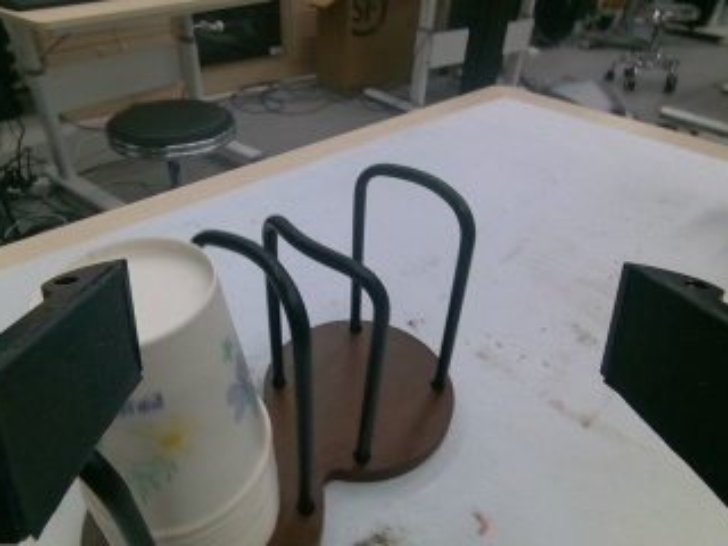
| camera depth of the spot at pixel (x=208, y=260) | 0.5 feet |
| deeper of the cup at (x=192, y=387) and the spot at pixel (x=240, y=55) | The spot at pixel (x=240, y=55) |
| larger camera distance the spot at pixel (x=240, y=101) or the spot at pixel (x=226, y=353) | The spot at pixel (x=240, y=101) |
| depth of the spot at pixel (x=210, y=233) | 0.6 feet |
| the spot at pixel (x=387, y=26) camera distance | 8.2 feet |
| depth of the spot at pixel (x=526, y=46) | 8.4 feet |
